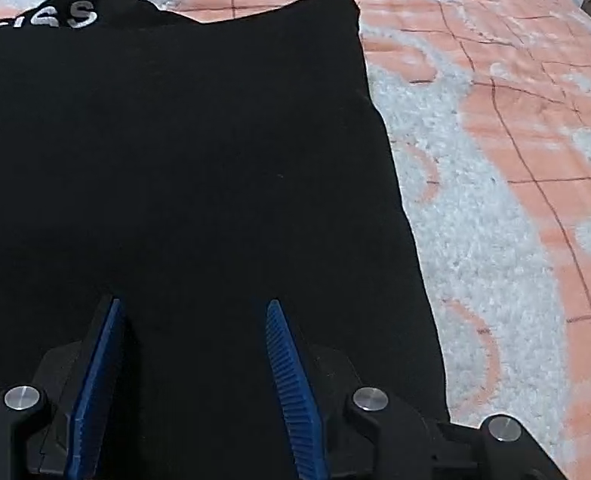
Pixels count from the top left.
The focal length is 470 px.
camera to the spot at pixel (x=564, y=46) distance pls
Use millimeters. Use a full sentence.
The distance from the camera to the spot at pixel (x=564, y=46) is 338 mm.

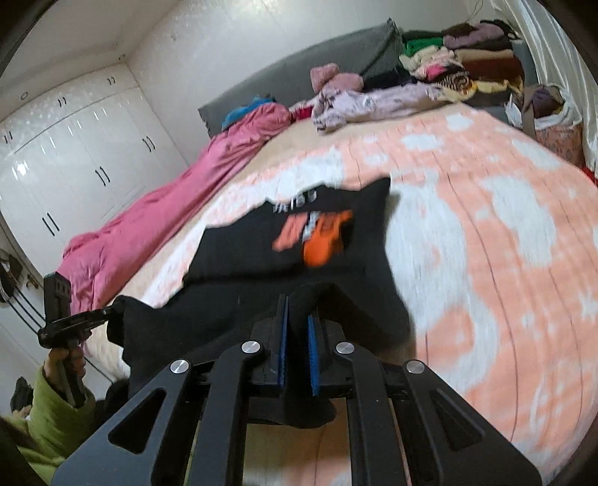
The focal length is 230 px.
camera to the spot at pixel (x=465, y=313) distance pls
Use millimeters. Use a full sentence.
The distance from the camera to the spot at pixel (x=465, y=313) is 155 mm.

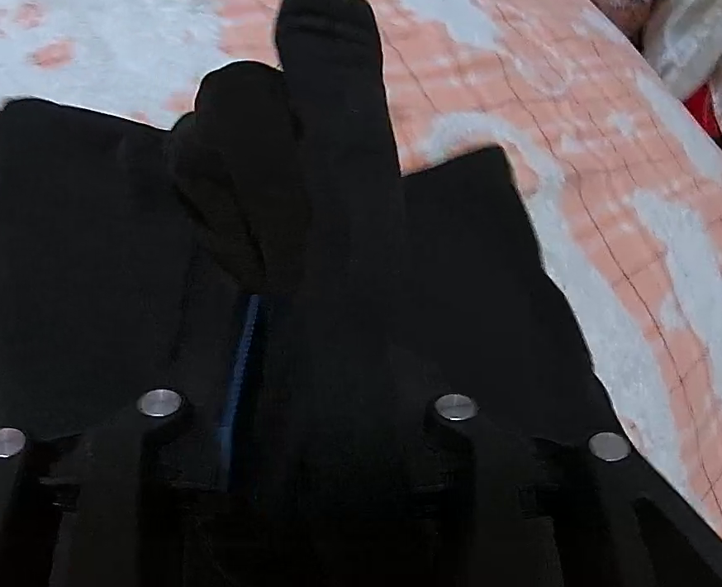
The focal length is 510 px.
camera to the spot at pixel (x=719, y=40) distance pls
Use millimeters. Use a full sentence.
The distance from the camera to the spot at pixel (x=719, y=40) is 1003 mm.

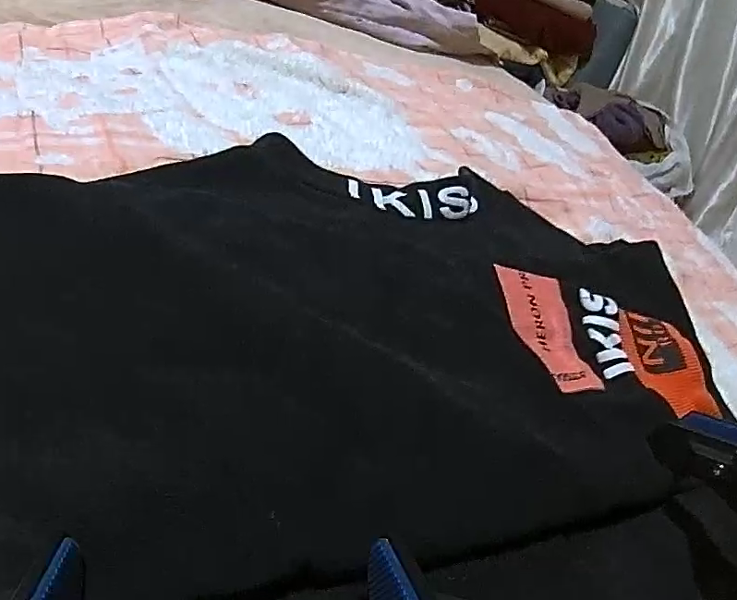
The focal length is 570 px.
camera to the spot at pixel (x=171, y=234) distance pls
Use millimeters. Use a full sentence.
The distance from the camera to the spot at pixel (x=171, y=234) is 173 mm.

